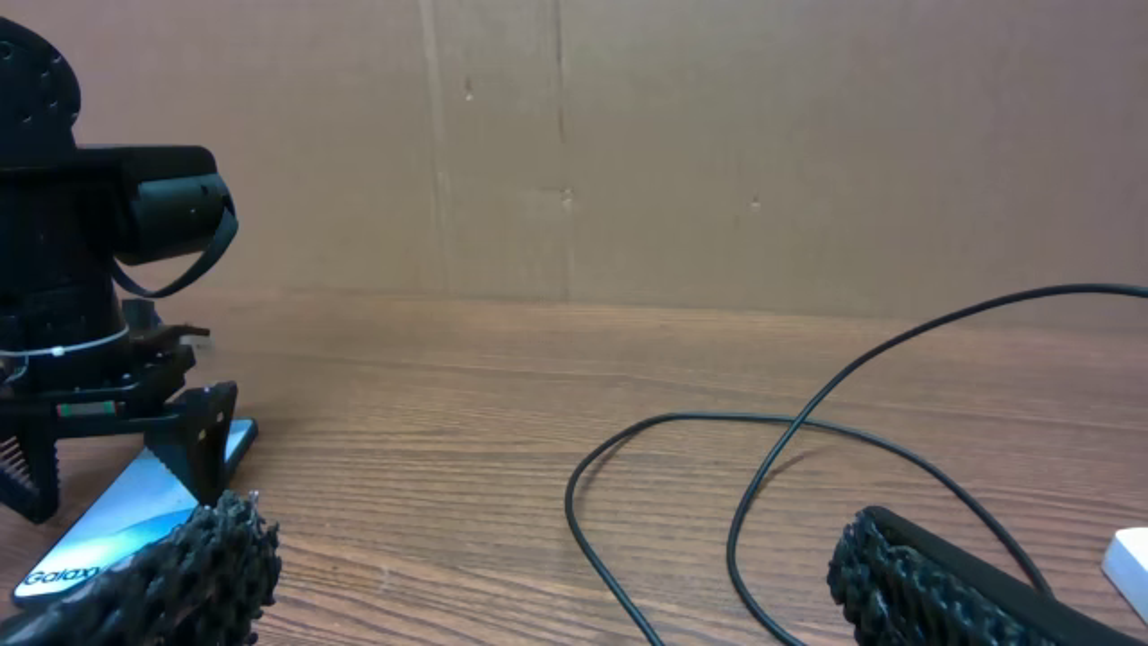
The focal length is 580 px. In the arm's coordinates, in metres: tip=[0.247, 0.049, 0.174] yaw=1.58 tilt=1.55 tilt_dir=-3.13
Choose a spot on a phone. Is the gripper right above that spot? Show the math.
Phone: pixel (146, 505)
Spot straight below the gripper: below the image
Error right in the image ≈ -0.278 m
Error up in the image ≈ 0.208 m
Image right, in the arm's axes = (cos(yaw), sin(yaw)) = (cos(1.58), sin(1.58)) = (-0.009, 1.000)
Image up, in the arm's axes = (-sin(yaw), cos(yaw)) = (-1.000, -0.009)
Move = error right × image right + error up × image up = -0.278 × (-0.009, 1.000) + 0.208 × (-1.000, -0.009) = (-0.205, -0.280) m
New position = tip + move = (0.247, 0.049) + (-0.205, -0.280) = (0.042, -0.231) m
Length of the move = √((-0.205)² + (-0.280)²) = 0.347 m
Lined up (within 0.02 m)? 0.347 ≥ 0.02, so no
